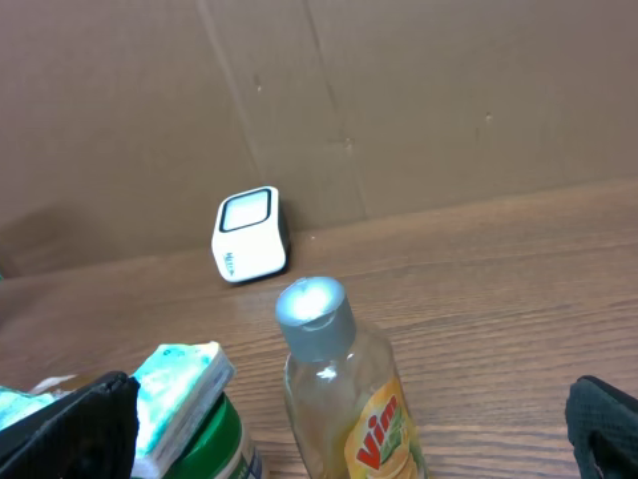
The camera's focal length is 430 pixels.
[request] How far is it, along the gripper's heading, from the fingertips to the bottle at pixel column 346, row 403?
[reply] 0.067 metres
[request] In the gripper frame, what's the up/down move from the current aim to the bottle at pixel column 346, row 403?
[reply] down by 0.071 metres
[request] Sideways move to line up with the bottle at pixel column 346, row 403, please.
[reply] left by 0.007 metres
